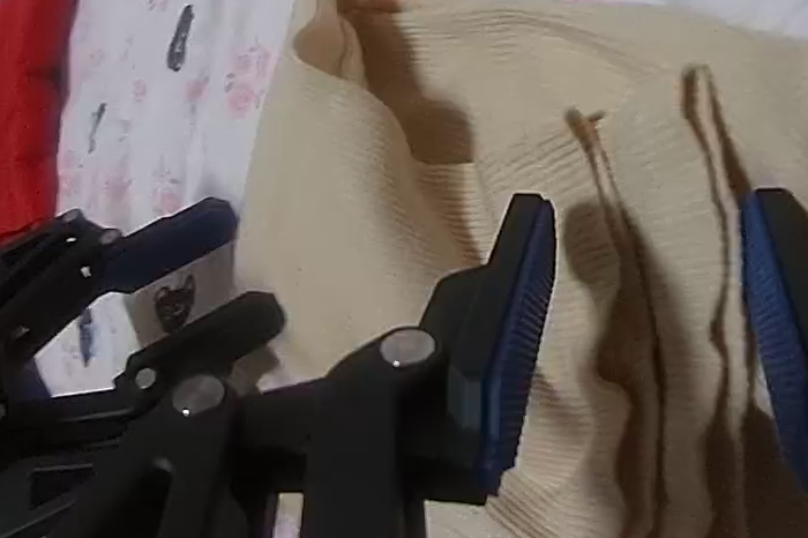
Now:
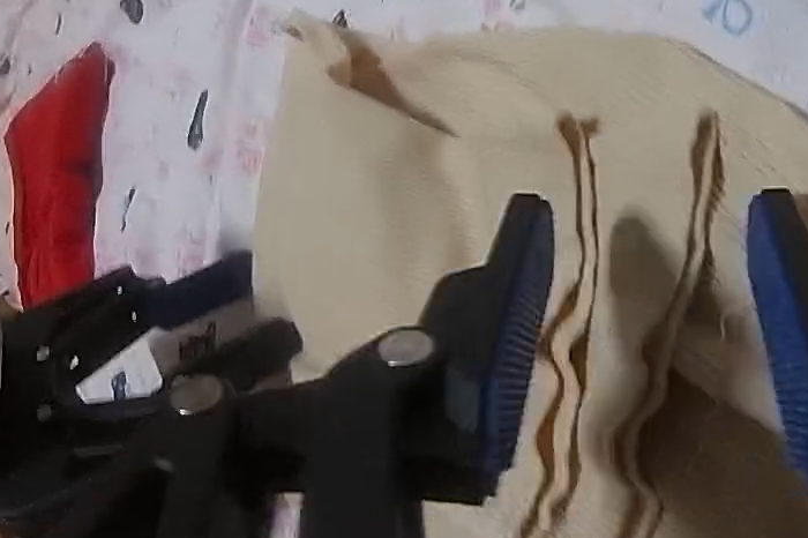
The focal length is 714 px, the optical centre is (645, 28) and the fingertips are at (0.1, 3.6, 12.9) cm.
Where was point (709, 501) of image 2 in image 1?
out of view
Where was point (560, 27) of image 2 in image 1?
[666, 5]
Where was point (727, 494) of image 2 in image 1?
out of view
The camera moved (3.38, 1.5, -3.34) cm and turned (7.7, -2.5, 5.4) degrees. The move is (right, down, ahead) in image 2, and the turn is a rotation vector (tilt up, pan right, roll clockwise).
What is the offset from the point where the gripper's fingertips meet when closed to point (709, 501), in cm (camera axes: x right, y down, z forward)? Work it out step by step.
Match in image 1: out of view, so can't triangulate
Depth by eye: about 11.4 cm
Right of the camera: about 1.2 cm
Down from the camera: about 9.0 cm
Offset = (right, down, depth) - fingertips = (1.2, 9.0, 11.4) - (0.1, 3.6, 12.9) = (1.1, 5.4, -1.5) cm
Would the fingertips close on that exact spot? no
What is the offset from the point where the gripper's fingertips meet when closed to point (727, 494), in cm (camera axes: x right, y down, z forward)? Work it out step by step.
Match in image 1: out of view, so can't triangulate
Depth by eye: about 11.4 cm
Right of the camera: about 1.6 cm
Down from the camera: about 8.9 cm
Offset = (right, down, depth) - fingertips = (1.6, 8.9, 11.4) - (0.1, 3.6, 12.9) = (1.5, 5.3, -1.5) cm
Would the fingertips close on that exact spot? no
